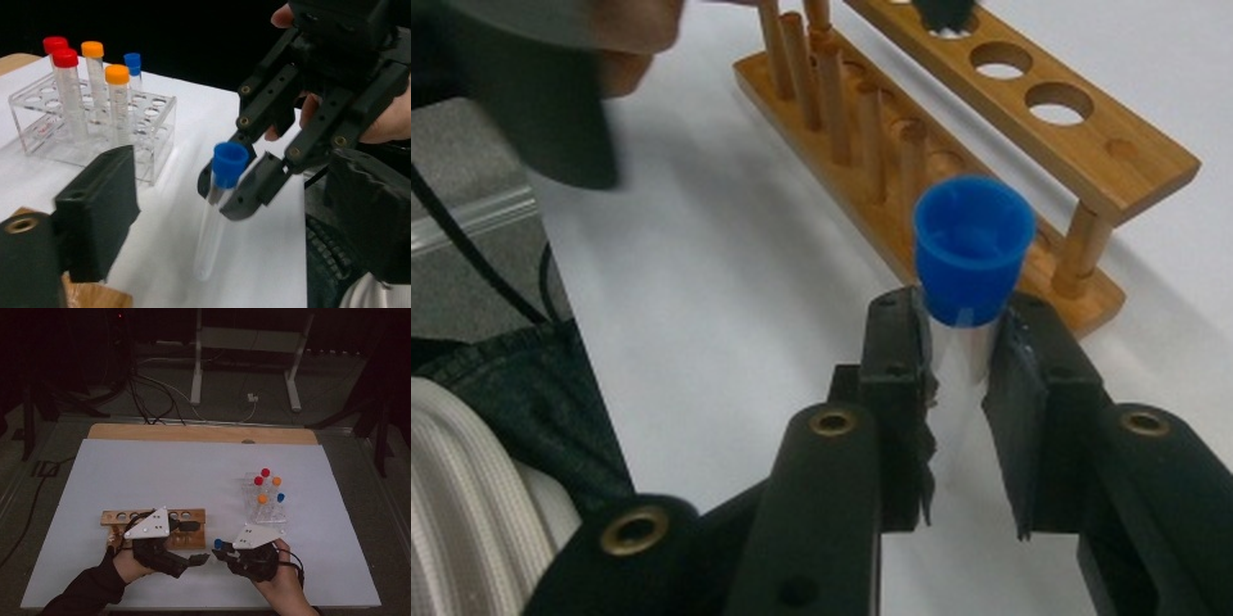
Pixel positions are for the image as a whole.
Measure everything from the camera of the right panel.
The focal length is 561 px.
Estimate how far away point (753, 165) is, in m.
0.293
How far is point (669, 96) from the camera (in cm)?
32.6
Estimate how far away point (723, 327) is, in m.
0.237
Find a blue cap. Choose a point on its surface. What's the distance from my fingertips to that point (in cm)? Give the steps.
Where the fingertips would meet: pixel (945, 340), depth ≈ 11.2 cm
Blue cap: pixel (972, 260), depth ≈ 6.3 cm
Forward = object depth - fingertip depth = 6.3 - 11.2 = -4.9 cm
Right of the fingertips ≈ -0.1 cm
Down from the fingertips ≈ -1.2 cm
Total distance = √(forward² + right² + down²) = √((-4.9)² + (-0.1)² + (-1.2)²) = 5.0 cm
